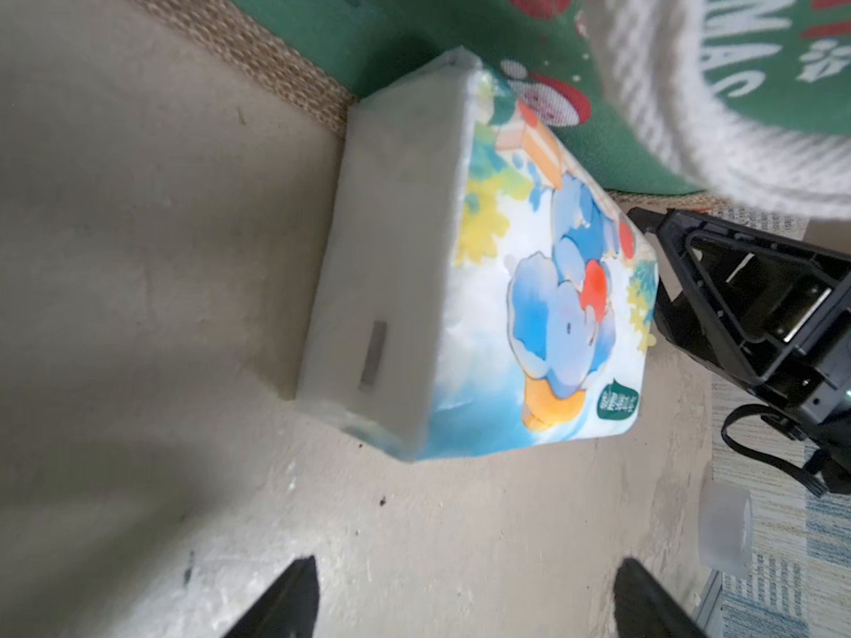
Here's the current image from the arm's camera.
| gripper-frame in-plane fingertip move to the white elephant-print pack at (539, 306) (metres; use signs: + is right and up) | 0.019, 0.036 |
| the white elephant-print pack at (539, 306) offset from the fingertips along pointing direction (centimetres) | 4.1 |
